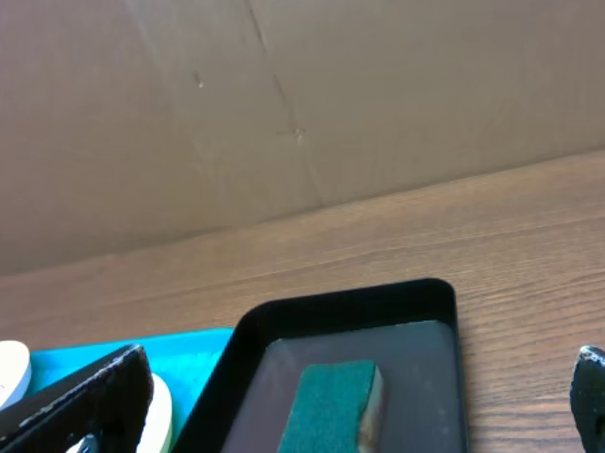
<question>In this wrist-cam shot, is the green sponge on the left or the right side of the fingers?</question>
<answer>left</answer>
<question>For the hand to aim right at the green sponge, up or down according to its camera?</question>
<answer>down</answer>
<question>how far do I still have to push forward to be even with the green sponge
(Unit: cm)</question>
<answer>12.1 centimeters</answer>
